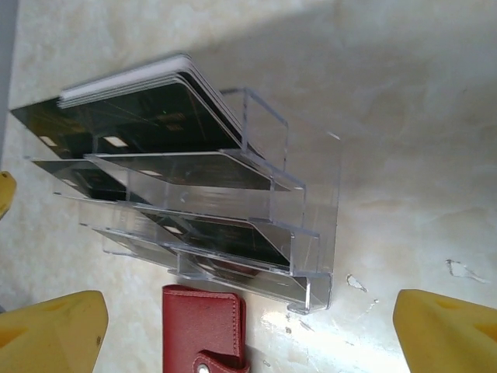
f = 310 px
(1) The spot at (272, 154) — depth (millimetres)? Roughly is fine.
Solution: 211mm
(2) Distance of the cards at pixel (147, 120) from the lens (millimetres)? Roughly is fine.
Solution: 125mm
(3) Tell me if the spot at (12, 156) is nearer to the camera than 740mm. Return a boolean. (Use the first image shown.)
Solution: true
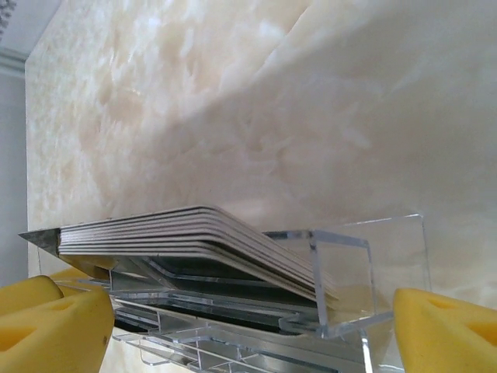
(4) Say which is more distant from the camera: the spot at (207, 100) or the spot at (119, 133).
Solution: the spot at (119, 133)
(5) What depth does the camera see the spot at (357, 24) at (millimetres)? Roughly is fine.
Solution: 159mm
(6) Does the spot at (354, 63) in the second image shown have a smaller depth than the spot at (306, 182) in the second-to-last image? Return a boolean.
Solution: true
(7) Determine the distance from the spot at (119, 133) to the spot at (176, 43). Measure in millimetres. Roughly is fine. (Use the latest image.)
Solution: 122mm
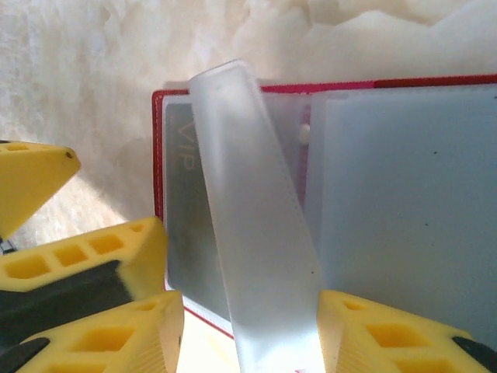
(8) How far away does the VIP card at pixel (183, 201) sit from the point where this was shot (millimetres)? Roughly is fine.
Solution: 145mm
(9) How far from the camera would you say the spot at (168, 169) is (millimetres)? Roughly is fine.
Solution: 150mm
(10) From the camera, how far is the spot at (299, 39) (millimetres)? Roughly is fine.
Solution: 99mm
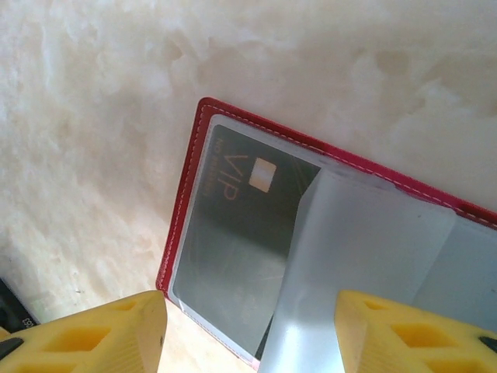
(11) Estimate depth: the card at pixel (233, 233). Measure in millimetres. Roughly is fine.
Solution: 126mm
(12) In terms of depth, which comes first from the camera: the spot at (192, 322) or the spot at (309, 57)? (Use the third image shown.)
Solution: the spot at (309, 57)
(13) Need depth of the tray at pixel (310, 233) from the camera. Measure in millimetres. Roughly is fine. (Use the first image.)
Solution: 185mm
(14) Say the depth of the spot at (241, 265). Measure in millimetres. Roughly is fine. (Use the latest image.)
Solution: 126mm
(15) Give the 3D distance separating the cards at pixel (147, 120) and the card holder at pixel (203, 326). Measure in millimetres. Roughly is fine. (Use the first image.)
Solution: 159mm
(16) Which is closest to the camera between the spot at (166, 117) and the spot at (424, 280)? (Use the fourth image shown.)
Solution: the spot at (424, 280)
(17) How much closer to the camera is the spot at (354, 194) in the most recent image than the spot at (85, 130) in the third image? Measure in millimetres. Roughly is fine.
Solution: 122mm
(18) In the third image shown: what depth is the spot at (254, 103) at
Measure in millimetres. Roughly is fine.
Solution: 106mm
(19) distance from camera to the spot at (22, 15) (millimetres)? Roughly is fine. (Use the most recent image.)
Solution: 216mm
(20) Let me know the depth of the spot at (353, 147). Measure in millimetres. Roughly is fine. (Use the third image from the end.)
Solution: 159mm
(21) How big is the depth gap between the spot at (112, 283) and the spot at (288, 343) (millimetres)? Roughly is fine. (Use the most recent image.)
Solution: 100mm
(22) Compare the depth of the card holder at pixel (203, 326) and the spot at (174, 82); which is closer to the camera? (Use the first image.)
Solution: the spot at (174, 82)
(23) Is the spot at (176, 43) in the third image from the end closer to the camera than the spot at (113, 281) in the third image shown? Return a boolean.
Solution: false
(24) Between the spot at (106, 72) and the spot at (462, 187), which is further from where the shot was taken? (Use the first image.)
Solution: the spot at (106, 72)
